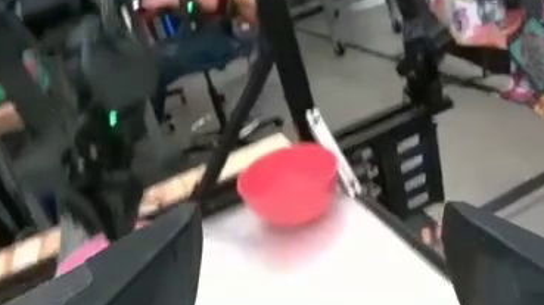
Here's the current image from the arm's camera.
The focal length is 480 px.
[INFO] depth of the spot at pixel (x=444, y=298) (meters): 0.55
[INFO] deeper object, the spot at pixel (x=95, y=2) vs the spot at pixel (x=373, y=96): spot at pixel (x=373, y=96)
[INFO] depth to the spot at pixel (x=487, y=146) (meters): 2.95
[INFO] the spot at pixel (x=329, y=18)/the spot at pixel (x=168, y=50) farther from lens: spot at pixel (x=329, y=18)
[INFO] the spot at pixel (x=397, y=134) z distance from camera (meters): 0.93
